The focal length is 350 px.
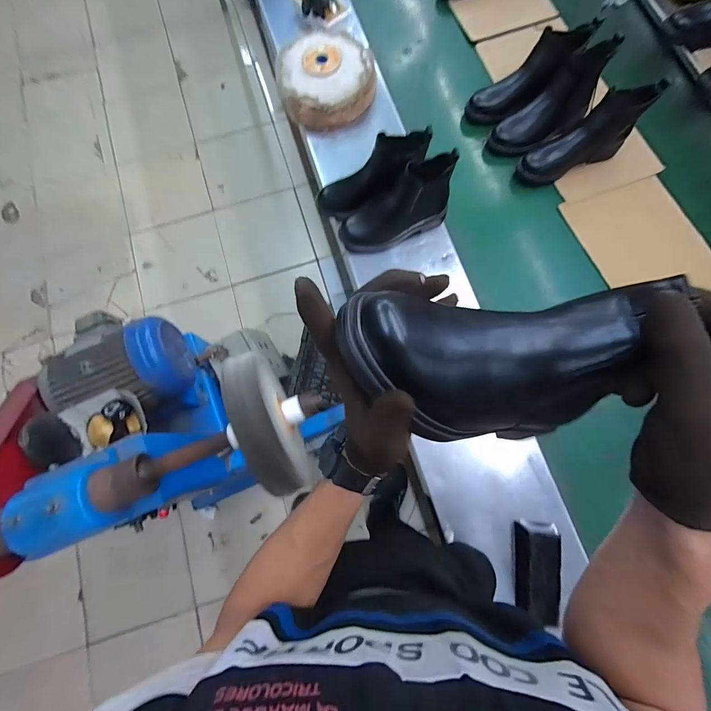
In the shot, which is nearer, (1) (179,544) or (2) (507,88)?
(2) (507,88)

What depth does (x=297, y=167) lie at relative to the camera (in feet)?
5.379

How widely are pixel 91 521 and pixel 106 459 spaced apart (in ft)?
0.452

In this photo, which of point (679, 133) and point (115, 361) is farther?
point (679, 133)

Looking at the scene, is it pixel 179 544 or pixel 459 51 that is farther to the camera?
pixel 179 544

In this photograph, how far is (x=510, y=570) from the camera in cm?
61.2

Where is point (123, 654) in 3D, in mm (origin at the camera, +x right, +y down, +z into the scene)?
(-856, 1103, 1288)

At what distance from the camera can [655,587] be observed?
0.229 metres

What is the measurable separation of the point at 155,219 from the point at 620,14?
5.826 ft

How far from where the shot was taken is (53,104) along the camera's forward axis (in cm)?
165.4

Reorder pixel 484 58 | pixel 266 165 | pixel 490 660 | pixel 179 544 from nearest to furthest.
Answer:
pixel 490 660
pixel 484 58
pixel 179 544
pixel 266 165

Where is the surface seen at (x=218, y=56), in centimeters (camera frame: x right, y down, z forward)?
(-68.4, -149.7, 174.8)

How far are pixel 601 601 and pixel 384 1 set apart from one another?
4.236 feet

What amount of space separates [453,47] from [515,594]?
124.8 cm

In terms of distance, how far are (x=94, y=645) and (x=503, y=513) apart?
1528 mm

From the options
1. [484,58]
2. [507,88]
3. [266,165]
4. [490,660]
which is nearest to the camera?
[490,660]

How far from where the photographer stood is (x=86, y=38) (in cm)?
169.2

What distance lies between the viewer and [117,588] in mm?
1340

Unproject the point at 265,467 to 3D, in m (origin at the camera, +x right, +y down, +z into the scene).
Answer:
(-0.136, 0.169, 0.530)

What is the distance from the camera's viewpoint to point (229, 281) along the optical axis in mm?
1587

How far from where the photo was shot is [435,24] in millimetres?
916

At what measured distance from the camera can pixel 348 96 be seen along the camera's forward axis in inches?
30.99

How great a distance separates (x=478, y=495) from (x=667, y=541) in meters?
0.469
